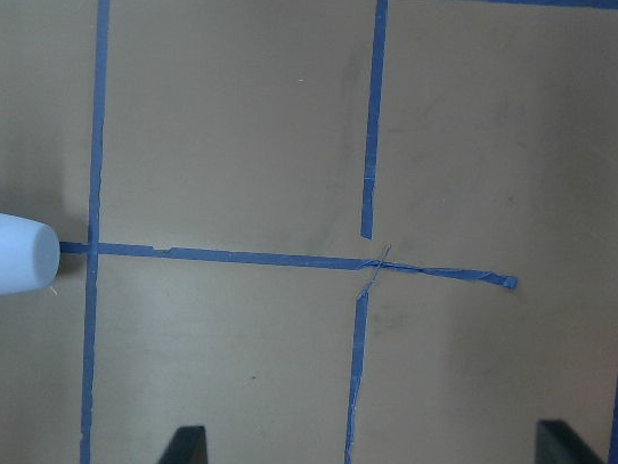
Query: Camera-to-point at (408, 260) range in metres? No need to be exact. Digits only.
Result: 0.47
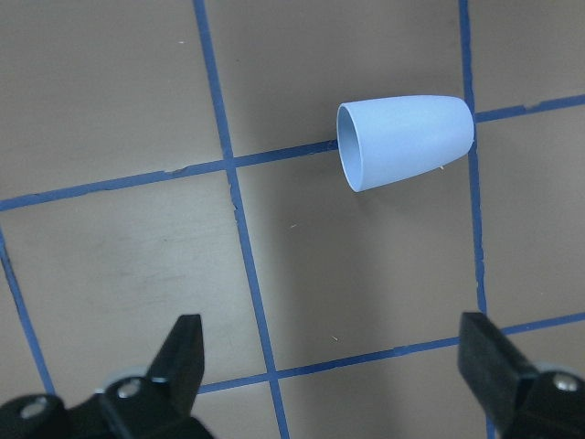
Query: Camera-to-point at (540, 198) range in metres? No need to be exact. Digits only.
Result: 0.44
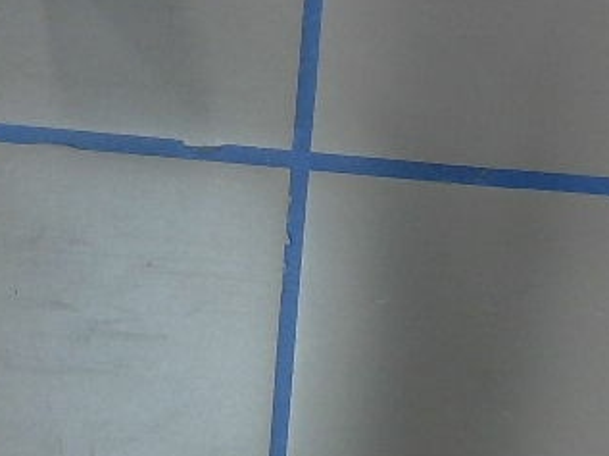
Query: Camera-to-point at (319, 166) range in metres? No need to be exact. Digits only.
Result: 0.49
